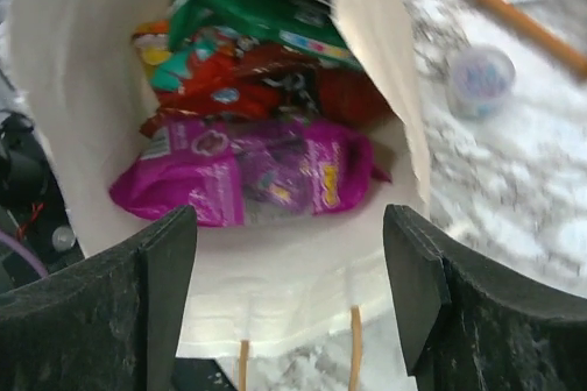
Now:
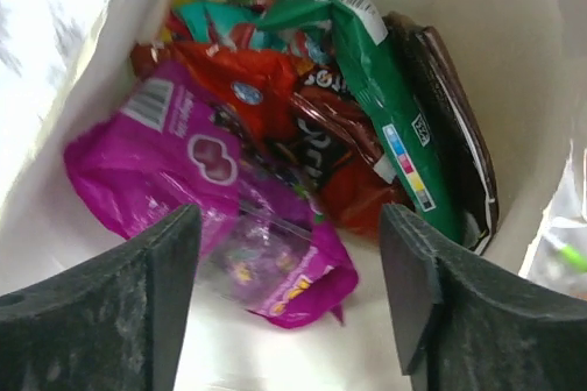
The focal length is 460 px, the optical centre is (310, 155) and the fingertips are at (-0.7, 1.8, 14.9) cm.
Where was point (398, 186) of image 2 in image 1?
[337, 63]
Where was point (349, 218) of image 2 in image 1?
[347, 108]
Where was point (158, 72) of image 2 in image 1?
[158, 127]
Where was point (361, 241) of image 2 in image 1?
[373, 114]
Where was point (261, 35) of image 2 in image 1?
[203, 52]
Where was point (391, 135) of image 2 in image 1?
[289, 37]
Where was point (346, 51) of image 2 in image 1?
[225, 15]
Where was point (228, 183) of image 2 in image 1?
[224, 147]
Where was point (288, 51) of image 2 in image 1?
[217, 47]
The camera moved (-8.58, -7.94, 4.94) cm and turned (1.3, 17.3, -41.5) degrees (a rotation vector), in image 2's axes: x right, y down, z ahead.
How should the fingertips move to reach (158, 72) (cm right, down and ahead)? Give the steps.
In image 1: (158, 127)
Lens distortion: small
Without the rotation = (158, 127) rotated by (-1.3, -17.3, 41.5) degrees = (61, -26)
Disparity in y = -26 - 72 = -98 px
Pixels from centre = -26 - 155 = -181 px
Depth = (focal length · move down - pixels from centre · move ahead) / disparity = (460 · (-7.94) - (-181) · 4.94) / (-98) = (-3652.4 - (-894.14)) / (-98) = -2758.26 / (-98) = 28.1 cm
Right of the camera = (x - centre x) · depth / focal length = (158 - 310) · 28.1 / 460 = -9.3 cm
Down from the camera = (y - centre y) · depth / focal length = (72 - 155) · 28.1 / 460 = -5.1 cm
Offset = (right, down, depth) - fingertips = (-9.3, -5.1, 28.1) - (-0.7, 1.8, 14.9) = (-8.6, -6.9, 13.2) cm
Would closing now pinch that exact spot? no
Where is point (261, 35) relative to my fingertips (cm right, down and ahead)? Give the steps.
In image 1: (203, 52)
Lens distortion: small
Without the rotation = (203, 52) rotated by (-1.3, -17.3, 41.5) degrees = (161, -46)
Disparity in x = 161 - 261 = -100 px
Pixels from centre = 161 - 310 = -149 px
Depth = (focal length · move right - pixels from centre · move ahead) / disparity = (460 · (-8.58) - (-149) · 4.94) / (-100) = (-3946.8 - (-736.06)) / (-100) = -3210.74 / (-100) = 32.1 cm
Right of the camera = (x - centre x) · depth / focal length = (261 - 310) · 32.1 / 460 = -3.4 cm
Down from the camera = (y - centre y) · depth / focal length = (35 - 155) · 32.1 / 460 = -8.4 cm
Offset = (right, down, depth) - fingertips = (-3.4, -8.4, 32.1) - (-0.7, 1.8, 14.9) = (-2.7, -10.2, 17.2) cm
Would closing now pinch that exact spot? no
